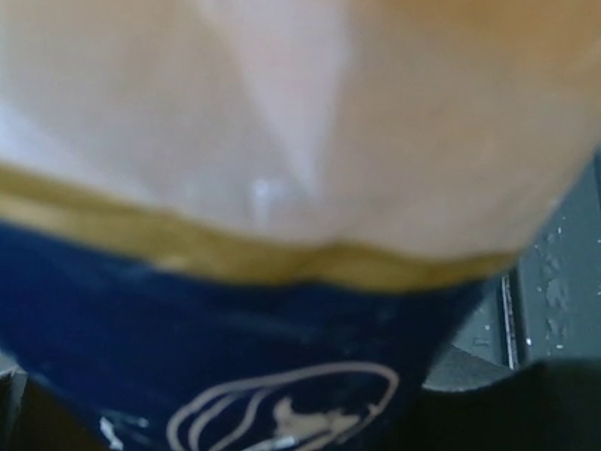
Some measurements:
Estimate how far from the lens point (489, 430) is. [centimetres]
4.7 centimetres

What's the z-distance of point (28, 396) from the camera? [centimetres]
6.2 centimetres

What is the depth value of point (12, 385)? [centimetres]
5.9 centimetres

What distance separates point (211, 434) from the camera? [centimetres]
5.7 centimetres

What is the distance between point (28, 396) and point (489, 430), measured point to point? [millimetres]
49 millimetres

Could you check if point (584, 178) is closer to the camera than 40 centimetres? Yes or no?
Yes

